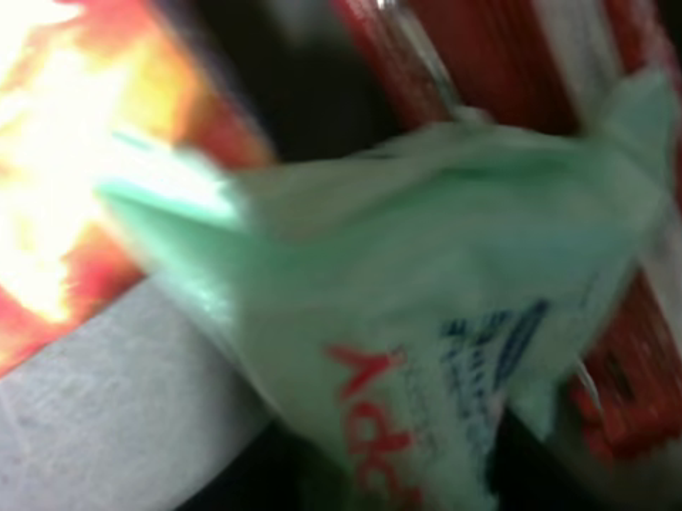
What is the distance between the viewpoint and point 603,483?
0.113m

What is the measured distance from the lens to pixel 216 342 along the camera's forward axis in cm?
9.2

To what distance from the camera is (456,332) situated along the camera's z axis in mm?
66

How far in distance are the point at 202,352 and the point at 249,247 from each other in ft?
0.129

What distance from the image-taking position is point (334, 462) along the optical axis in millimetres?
69

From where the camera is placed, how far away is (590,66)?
0.223 ft

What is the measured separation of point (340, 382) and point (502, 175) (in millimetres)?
39

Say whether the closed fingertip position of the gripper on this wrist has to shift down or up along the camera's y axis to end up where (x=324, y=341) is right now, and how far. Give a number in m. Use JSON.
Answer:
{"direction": "up", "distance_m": 0.022}

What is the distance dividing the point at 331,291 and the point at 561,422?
0.081 metres

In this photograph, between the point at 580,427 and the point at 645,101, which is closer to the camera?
the point at 645,101

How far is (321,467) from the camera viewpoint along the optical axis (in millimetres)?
71

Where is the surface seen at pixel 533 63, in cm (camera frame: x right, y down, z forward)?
(3.0, -3.0, 6.9)

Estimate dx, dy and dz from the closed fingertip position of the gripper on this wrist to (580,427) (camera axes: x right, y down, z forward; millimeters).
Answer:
(50, 9, 13)

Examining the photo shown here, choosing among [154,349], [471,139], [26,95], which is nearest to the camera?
[26,95]

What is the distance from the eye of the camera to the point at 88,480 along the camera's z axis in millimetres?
97

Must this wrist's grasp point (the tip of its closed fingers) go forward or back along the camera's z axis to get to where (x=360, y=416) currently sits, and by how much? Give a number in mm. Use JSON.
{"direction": "back", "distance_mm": 29}

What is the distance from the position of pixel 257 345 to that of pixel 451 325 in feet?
0.090

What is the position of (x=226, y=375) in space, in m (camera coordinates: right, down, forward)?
(-0.023, 0.024, 0.094)

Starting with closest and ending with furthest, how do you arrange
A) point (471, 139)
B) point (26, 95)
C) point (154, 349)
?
point (26, 95) < point (471, 139) < point (154, 349)

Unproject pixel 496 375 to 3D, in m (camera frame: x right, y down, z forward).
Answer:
(0.024, 0.019, 0.070)

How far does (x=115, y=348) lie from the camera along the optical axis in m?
0.089

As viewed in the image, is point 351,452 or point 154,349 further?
point 154,349

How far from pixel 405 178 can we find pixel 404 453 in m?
0.040

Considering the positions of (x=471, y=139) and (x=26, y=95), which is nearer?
(x=26, y=95)

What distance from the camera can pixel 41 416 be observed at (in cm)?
9.1

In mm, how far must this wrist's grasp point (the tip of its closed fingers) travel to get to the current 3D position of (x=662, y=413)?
67
